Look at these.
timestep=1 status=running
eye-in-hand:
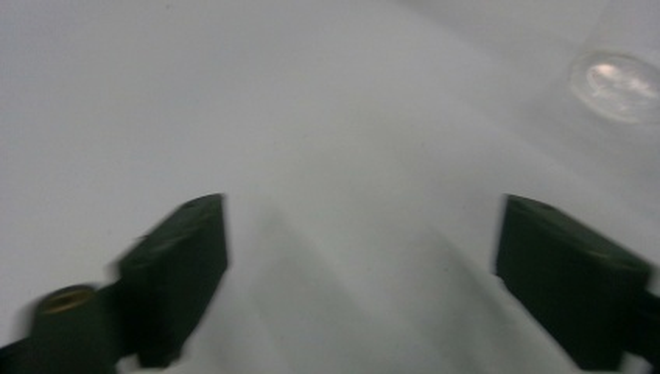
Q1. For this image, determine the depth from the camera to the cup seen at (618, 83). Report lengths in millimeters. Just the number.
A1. 156

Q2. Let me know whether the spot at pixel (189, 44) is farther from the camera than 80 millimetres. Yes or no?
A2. Yes.

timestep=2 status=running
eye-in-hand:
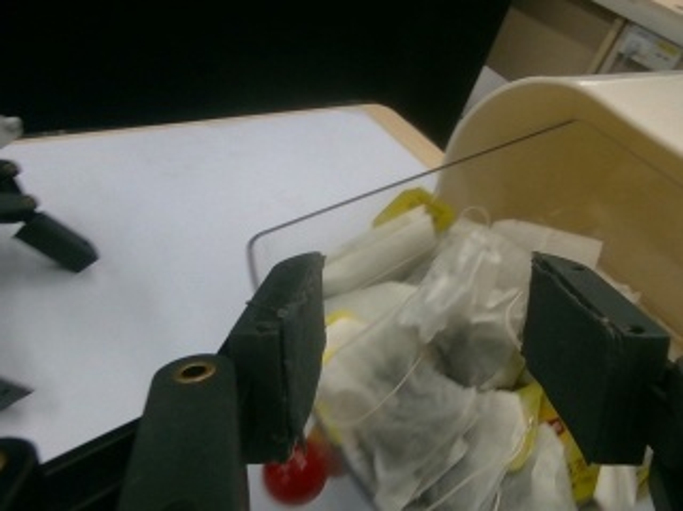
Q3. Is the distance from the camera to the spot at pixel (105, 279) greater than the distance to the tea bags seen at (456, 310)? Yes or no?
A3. Yes.

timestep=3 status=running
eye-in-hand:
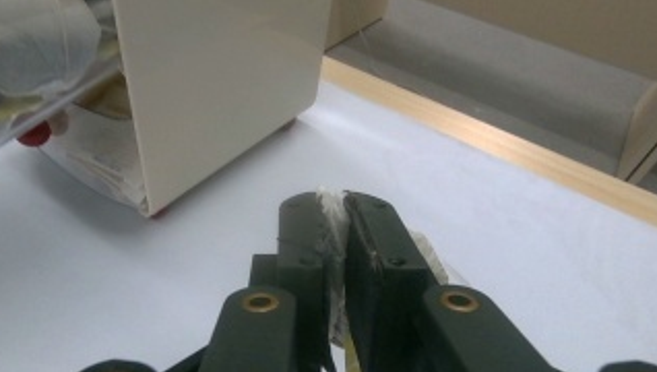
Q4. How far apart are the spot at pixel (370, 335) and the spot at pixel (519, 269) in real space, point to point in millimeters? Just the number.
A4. 226

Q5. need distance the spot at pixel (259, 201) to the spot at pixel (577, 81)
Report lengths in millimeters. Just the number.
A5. 2110

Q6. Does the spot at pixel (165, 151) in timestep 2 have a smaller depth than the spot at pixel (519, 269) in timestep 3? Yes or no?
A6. No.

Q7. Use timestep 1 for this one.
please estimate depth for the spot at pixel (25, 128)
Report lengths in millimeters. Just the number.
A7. 149

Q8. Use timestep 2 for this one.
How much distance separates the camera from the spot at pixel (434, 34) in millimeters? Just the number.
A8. 1117

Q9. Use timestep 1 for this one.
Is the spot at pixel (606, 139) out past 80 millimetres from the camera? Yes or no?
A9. Yes.

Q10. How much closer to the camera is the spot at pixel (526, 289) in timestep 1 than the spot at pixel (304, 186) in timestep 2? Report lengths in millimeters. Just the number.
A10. 341

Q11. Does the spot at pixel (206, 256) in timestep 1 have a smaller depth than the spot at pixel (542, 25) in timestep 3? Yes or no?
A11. Yes.

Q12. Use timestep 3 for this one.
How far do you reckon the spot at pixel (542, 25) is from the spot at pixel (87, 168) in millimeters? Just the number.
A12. 1460

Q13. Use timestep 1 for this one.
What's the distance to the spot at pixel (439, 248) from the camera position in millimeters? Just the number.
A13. 118

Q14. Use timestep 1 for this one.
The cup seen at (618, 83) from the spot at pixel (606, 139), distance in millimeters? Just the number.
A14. 37

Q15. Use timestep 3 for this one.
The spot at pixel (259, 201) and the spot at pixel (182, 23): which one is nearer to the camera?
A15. spot at pixel (182, 23)

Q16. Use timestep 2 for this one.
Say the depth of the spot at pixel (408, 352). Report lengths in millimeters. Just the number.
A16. 134

